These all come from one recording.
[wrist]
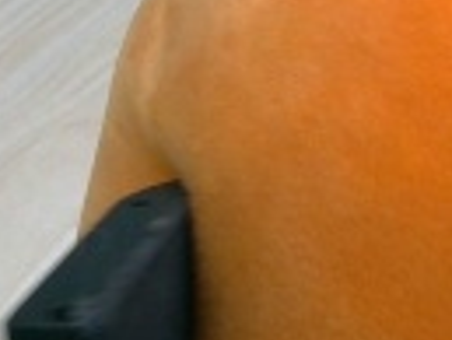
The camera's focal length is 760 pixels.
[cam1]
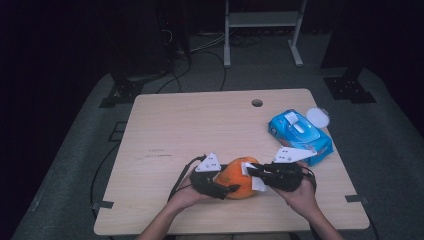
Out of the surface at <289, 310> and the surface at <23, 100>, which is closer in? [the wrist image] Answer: surface at <289, 310>
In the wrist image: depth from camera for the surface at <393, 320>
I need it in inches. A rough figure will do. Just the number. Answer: 3
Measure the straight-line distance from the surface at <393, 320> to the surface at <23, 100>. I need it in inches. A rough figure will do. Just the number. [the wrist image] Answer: 7
